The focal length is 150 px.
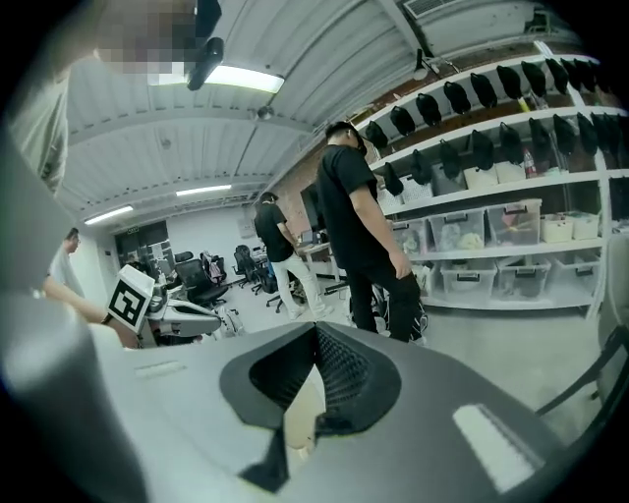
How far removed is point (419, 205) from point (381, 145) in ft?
1.879

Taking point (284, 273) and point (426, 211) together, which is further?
point (284, 273)

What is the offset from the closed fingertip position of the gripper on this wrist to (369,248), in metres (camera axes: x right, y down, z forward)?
(0.267, -0.064, 0.604)

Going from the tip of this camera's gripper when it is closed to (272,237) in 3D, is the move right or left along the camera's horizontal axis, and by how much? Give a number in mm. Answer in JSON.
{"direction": "left", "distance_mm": 461}

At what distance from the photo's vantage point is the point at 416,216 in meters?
1.107

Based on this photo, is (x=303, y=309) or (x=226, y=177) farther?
(x=226, y=177)

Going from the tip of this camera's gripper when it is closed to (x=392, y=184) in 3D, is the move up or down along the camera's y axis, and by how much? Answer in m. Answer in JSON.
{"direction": "up", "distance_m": 0.555}

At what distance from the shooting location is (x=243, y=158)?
2599 mm

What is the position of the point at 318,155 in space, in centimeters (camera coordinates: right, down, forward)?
(4.2, -161.6, 228.7)

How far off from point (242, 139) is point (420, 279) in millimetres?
3115

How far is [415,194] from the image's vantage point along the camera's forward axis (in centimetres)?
96.2

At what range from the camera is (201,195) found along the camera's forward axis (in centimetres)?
329.4

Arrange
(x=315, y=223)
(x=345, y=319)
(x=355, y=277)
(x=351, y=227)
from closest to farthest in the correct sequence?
(x=351, y=227) → (x=355, y=277) → (x=345, y=319) → (x=315, y=223)

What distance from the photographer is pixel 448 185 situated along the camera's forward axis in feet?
2.563

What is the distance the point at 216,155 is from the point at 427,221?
10.870 feet

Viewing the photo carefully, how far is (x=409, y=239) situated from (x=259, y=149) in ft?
9.818

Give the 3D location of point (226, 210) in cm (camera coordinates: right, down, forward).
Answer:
(-296.7, -130.6, 438.5)

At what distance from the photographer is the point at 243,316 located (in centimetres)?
209.9

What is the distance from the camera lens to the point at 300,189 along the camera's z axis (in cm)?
289.0

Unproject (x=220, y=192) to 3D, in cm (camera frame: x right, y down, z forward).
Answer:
(-268.2, -163.1, 358.5)

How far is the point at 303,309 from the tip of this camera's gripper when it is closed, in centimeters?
191.4

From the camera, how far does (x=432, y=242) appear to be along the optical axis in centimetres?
99.2

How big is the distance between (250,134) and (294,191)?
4.634 ft

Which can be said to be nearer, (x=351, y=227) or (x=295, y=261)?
(x=351, y=227)

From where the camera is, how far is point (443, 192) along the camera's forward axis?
2.700 feet

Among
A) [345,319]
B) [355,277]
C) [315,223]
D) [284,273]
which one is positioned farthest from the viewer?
[315,223]

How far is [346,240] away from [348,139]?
23.77 inches
